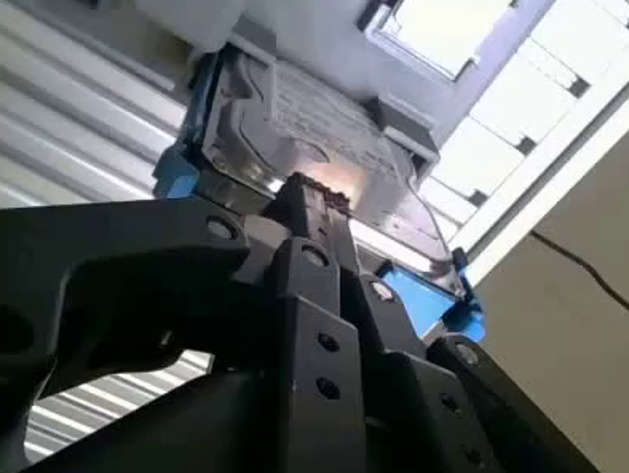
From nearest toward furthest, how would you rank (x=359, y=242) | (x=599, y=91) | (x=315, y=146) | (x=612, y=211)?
(x=359, y=242) → (x=315, y=146) → (x=599, y=91) → (x=612, y=211)

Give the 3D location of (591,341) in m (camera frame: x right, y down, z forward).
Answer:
(0.663, 0.251, 1.525)

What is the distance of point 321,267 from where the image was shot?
0.114 meters

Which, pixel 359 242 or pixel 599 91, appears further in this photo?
pixel 599 91

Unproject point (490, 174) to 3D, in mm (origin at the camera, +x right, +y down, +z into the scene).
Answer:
(101, -35, 364)

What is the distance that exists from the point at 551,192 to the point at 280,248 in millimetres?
293

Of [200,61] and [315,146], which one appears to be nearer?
[315,146]

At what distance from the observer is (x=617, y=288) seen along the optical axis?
144.2cm

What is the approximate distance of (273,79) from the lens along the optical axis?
0.269 metres

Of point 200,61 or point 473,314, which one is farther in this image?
point 200,61

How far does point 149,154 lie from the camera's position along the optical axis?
1.133ft

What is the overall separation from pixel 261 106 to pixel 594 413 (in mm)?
1704

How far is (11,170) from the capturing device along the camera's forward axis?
1.134 feet

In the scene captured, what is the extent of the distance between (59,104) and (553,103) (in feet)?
0.863

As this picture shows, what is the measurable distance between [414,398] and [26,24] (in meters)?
0.295

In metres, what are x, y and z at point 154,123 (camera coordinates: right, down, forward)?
(-0.087, -0.061, 0.337)

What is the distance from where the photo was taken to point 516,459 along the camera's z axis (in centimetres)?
9.9

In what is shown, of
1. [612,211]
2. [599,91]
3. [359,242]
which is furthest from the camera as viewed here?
[612,211]

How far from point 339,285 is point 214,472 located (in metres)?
0.049

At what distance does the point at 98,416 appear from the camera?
0.453 metres

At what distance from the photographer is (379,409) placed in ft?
0.315

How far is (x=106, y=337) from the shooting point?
9.2 cm

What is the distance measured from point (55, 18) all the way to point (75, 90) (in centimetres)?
3.7
